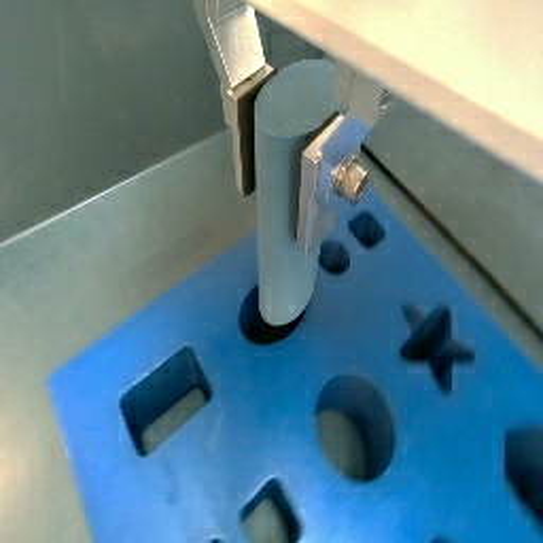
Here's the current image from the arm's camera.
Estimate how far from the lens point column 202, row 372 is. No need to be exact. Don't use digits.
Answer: eighteen centimetres
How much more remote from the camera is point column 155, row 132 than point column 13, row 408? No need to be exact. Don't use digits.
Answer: nine centimetres
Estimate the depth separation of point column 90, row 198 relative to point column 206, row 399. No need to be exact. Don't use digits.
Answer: nine centimetres
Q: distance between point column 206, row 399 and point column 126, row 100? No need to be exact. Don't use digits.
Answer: nineteen centimetres
